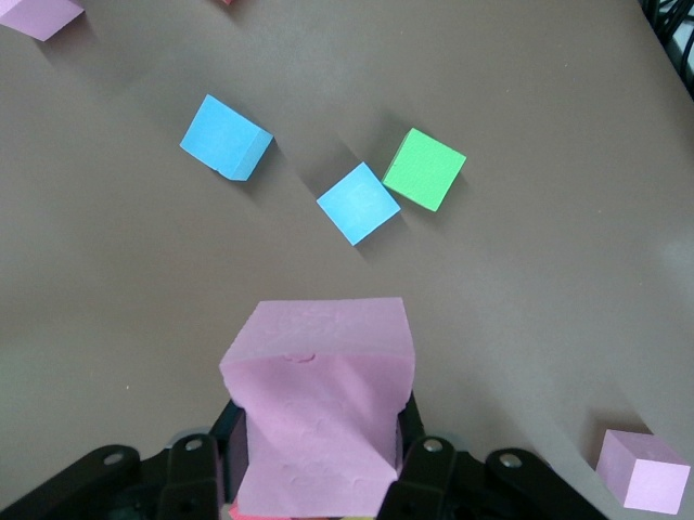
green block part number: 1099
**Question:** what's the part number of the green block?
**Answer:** 1099

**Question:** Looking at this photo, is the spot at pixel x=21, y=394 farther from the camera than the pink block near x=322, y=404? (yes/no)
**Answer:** yes

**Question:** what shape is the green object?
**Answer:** The green object is a cube.

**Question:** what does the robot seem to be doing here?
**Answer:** It seems to be picking up or moving blocks with its gripper.

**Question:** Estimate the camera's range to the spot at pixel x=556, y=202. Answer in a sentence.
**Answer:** The spot at pixel x=556, y=202 is at a depth of 47 cm.

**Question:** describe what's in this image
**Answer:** A black gripper holds a pale pink block over a plain grey-brown surface with blue, green and pink blocks scattered around.

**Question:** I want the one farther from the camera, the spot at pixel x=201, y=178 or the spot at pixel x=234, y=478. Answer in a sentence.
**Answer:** Between the spot at pixel x=201, y=178 and the spot at pixel x=234, y=478, the greater distance from the camera belongs to the spot at pixel x=201, y=178.

